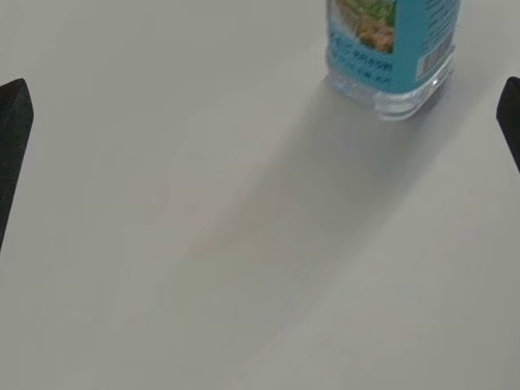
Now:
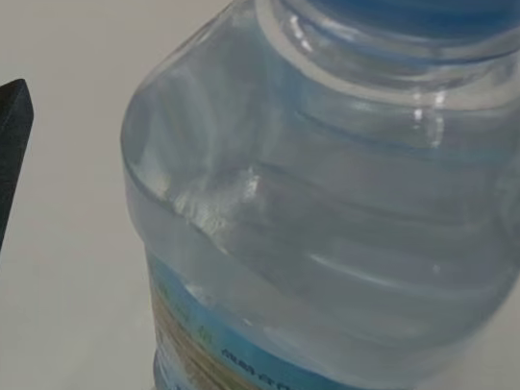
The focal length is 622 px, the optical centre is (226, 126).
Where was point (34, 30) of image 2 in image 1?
out of view
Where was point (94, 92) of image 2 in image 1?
out of view
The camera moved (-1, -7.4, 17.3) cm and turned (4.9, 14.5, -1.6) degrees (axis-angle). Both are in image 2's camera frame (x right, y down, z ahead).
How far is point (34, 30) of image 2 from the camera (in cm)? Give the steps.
Same point in image 1: out of view, so can't triangulate
Depth ≈ 27.9 cm
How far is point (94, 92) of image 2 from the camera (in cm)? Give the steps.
Same point in image 1: out of view, so can't triangulate
Depth ≈ 25.8 cm
